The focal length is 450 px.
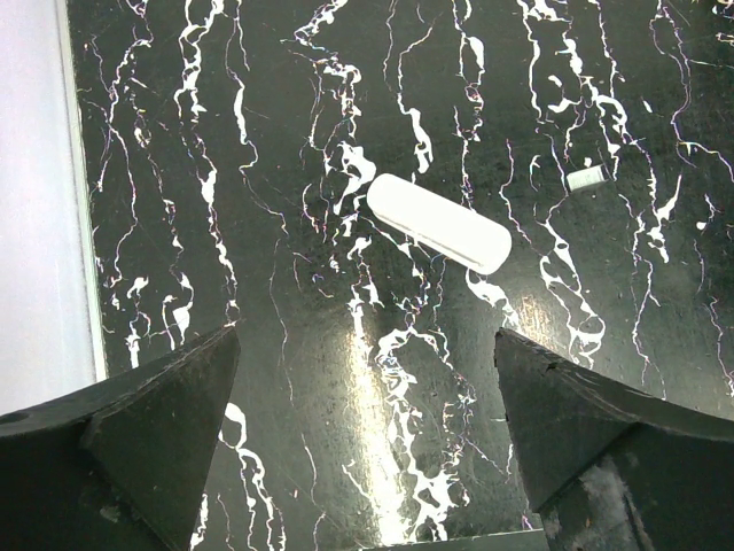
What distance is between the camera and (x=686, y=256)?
1.045 ft

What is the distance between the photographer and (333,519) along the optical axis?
0.340m

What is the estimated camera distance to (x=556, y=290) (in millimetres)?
329

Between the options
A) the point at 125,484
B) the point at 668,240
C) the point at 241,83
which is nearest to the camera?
the point at 125,484

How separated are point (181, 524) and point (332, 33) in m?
0.369

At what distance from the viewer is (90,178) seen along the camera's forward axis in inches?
15.24

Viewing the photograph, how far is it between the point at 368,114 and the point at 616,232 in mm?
209

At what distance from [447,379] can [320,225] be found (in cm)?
15.4

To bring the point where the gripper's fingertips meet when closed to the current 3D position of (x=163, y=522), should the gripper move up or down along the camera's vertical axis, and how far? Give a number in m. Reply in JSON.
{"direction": "down", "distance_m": 0.035}

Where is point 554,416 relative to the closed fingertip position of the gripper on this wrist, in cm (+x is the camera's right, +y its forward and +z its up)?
(4.4, -4.8, -1.2)

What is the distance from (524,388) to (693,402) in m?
0.273

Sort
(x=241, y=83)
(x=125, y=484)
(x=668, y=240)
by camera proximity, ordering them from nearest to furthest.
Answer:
1. (x=125, y=484)
2. (x=668, y=240)
3. (x=241, y=83)

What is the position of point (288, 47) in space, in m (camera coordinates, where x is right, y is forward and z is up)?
(-0.067, 0.371, 0.194)

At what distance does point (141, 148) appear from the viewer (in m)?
0.382

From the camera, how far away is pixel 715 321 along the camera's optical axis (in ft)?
1.028

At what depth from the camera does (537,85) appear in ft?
1.119

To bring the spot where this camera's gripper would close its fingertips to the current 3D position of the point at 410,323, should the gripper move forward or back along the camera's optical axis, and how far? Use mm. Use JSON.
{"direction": "forward", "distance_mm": 193}

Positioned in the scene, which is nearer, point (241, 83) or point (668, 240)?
point (668, 240)

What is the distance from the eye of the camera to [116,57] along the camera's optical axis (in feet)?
1.286

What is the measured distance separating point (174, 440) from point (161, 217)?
1.033 ft

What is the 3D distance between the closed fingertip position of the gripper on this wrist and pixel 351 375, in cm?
20.4

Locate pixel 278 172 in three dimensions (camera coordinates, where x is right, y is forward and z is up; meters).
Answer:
(-0.074, 0.364, 0.087)

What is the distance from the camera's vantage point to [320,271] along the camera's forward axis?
35.4cm

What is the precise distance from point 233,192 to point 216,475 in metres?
0.229

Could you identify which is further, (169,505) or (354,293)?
(354,293)

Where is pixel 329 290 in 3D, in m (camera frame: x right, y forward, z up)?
(-0.031, 0.352, -0.009)
